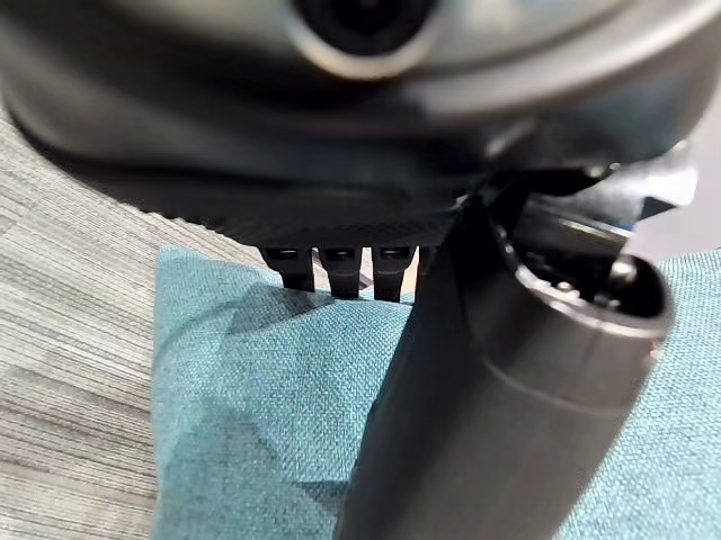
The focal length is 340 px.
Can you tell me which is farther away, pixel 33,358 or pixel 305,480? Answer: pixel 33,358
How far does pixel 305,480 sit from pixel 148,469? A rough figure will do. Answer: 0.54 meters
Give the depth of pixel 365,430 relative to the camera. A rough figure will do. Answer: 0.09 meters
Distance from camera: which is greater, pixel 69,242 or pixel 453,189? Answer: pixel 69,242
